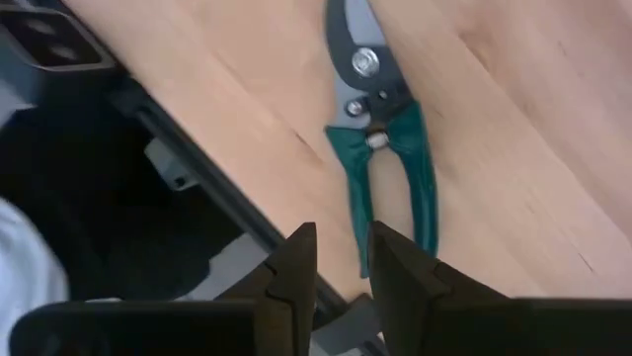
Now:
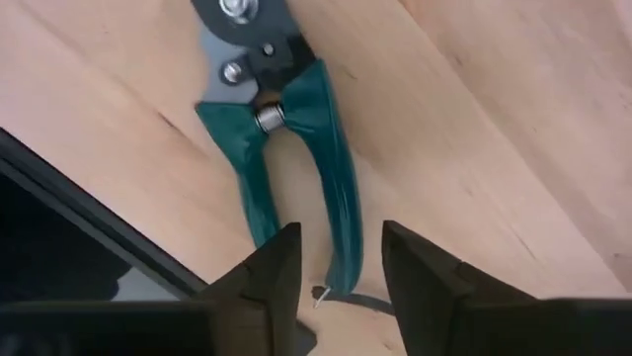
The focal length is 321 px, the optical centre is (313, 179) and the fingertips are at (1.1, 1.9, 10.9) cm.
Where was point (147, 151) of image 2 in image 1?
[283, 159]
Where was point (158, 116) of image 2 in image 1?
[295, 135]
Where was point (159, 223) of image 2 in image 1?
[280, 212]
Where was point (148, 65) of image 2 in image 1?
[293, 100]
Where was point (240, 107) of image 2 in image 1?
[356, 131]
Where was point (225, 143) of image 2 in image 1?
[342, 156]
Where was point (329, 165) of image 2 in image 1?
[416, 177]
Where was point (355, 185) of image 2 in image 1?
[436, 194]
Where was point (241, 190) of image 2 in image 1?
[349, 192]
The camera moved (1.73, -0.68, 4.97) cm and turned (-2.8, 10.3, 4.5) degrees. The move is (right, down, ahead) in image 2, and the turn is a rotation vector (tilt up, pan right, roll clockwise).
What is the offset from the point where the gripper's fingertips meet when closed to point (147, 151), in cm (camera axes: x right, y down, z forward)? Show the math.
Same point in image 1: (283, 159)
Lens distortion: small
Without the rotation = (283, 159) rotated by (2.8, -10.3, -4.5) degrees = (221, 147)
Disparity in x = 221 - 147 = 74 px
Pixels from centre = 221 - 313 = -92 px
Depth = (focal length · move right - pixels from centre · move ahead) / disparity = (321 · 1.73 - (-92) · 4.97) / 74 = (555.33 - (-457.24)) / 74 = 1012.57 / 74 = 13.7 cm
Right of the camera = (x - centre x) · depth / focal length = (147 - 313) · 13.7 / 321 = -7.1 cm
Down from the camera = (y - centre y) · depth / focal length = (151 - 179) · 13.7 / 321 = -1.2 cm
Offset = (right, down, depth) - fingertips = (-7.1, -1.2, 13.7) - (1.1, 1.9, 10.9) = (-8.2, -3.1, 2.8) cm
Between the fingers? no
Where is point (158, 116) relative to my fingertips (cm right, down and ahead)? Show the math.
Same point in image 1: (295, 135)
Lens distortion: small
Without the rotation = (295, 135) rotated by (2.8, -10.3, -4.5) degrees = (231, 121)
Disparity in x = 231 - 158 = 73 px
Pixels from centre = 231 - 313 = -82 px
Depth = (focal length · move right - pixels from centre · move ahead) / disparity = (321 · 1.73 - (-82) · 4.97) / 73 = (555.33 - (-407.54)) / 73 = 962.87 / 73 = 13.2 cm
Right of the camera = (x - centre x) · depth / focal length = (158 - 313) · 13.2 / 321 = -6.4 cm
Down from the camera = (y - centre y) · depth / focal length = (116 - 179) · 13.2 / 321 = -2.6 cm
Offset = (right, down, depth) - fingertips = (-6.4, -2.6, 13.2) - (1.1, 1.9, 10.9) = (-7.5, -4.5, 2.3) cm
Between the fingers? no
